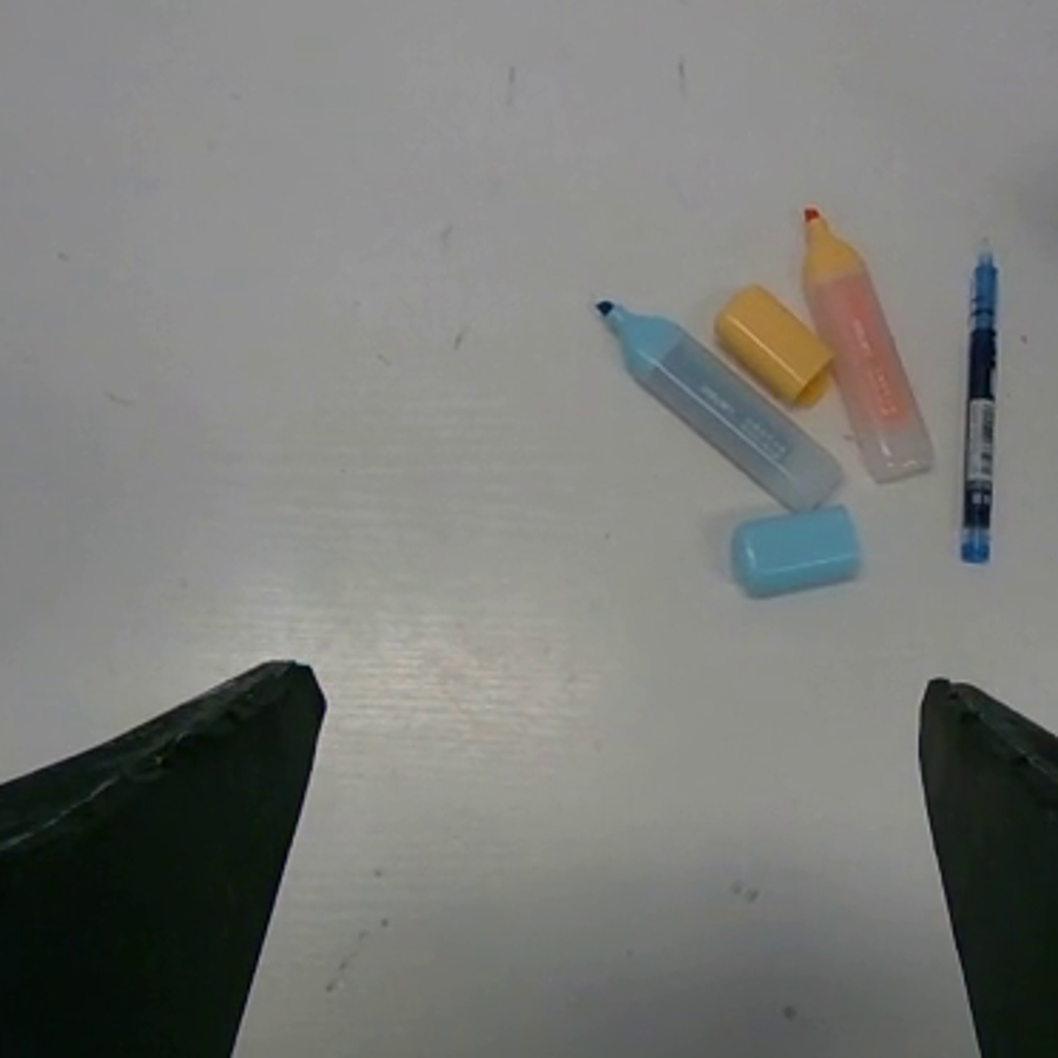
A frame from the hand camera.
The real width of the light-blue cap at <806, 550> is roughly 2.5 cm.
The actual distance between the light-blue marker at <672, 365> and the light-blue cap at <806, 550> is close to 7.8 cm.
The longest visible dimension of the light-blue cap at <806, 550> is 4.3 cm.
